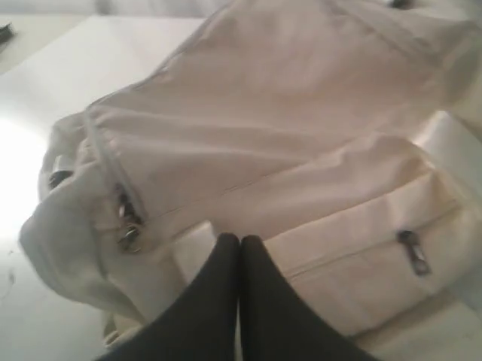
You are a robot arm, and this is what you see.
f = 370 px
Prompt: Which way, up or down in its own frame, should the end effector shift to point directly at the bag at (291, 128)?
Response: down

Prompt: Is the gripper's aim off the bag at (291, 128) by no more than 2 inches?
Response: nope

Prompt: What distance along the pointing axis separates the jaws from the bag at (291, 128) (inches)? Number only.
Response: 11.1

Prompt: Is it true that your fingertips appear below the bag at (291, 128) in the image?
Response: yep

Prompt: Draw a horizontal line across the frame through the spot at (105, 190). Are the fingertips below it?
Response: yep

